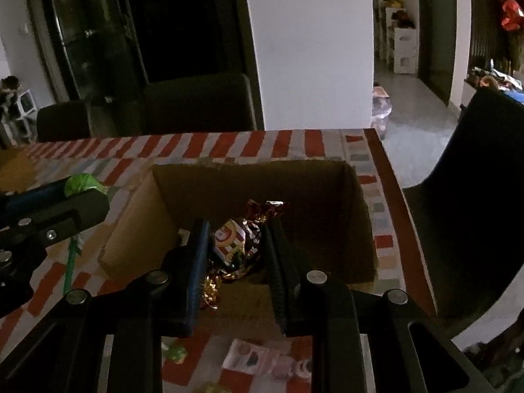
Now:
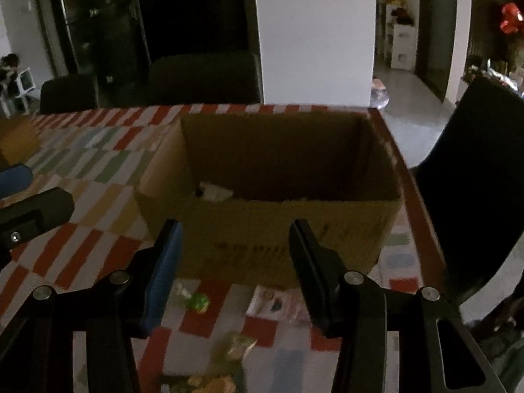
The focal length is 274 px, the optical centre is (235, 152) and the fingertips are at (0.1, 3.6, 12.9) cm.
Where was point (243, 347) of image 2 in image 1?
out of view
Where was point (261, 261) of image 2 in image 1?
[239, 313]
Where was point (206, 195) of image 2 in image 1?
[185, 242]
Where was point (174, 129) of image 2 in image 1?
[146, 181]
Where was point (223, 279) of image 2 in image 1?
[202, 330]
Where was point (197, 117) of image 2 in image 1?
[169, 168]
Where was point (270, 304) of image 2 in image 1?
[246, 358]
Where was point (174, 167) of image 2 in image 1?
[146, 223]
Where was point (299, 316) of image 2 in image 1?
[274, 371]
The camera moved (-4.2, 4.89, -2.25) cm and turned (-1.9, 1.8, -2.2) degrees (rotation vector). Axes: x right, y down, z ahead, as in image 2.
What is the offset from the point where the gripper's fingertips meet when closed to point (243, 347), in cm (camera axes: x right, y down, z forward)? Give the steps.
Match in image 1: out of view, so can't triangulate
Estimated depth: about 22.5 cm
Right of the camera: about 0.8 cm
Down from the camera: about 19.7 cm
Offset = (right, down, depth) - fingertips = (0.8, 19.7, 22.5) - (0.1, 3.6, 12.9) = (0.7, 16.1, 9.6) cm
Is that point where the fingertips would close? no
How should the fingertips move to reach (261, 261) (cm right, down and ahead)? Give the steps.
Match in image 1: (239, 313)
Lens distortion: too large to triangulate
Estimated depth: about 25.2 cm
Right of the camera: about 2.5 cm
Down from the camera: about 10.6 cm
Offset = (right, down, depth) - fingertips = (2.5, 10.6, 25.2) - (0.1, 3.6, 12.9) = (2.4, 7.0, 12.3) cm
Is that point where the fingertips would close? no
